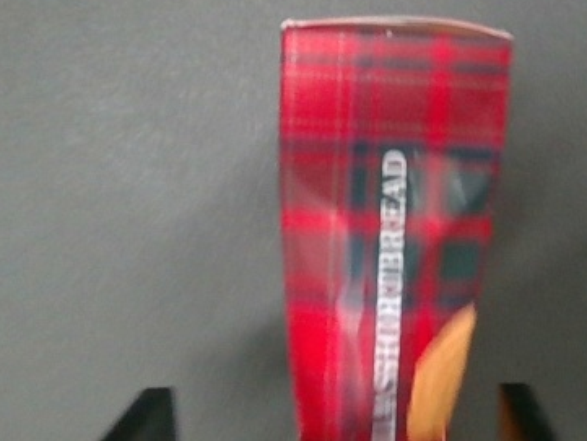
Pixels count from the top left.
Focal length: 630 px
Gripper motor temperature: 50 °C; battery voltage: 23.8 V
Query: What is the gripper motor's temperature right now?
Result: 50 °C
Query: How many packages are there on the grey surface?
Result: Just one
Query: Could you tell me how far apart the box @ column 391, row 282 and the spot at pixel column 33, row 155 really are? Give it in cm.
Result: about 14.8 cm
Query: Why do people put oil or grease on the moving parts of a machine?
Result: It reduces friction, so the parts move smoothly and wear out more slowly.
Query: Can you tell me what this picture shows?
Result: A red tartan shortbread package rests on a plain grey surface, with dark gripper tips just visible at the bottom edge.
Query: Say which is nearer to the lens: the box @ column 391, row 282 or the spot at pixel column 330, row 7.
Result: the box @ column 391, row 282
